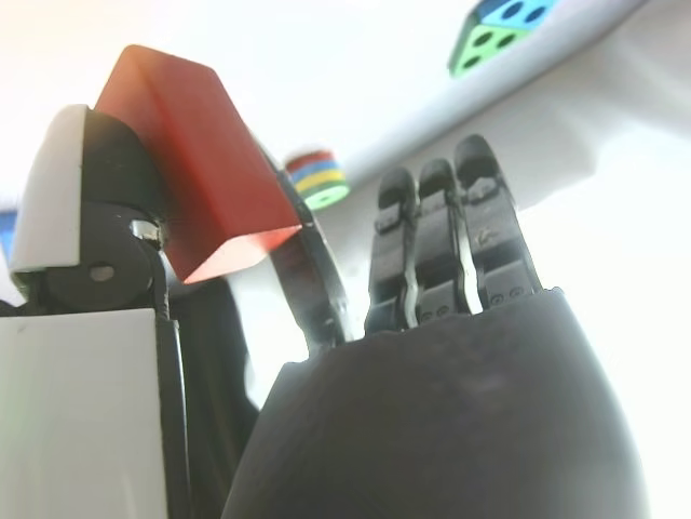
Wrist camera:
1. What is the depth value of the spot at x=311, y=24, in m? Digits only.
0.149
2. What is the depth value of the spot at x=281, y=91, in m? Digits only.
0.187
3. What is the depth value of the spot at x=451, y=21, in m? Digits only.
0.185
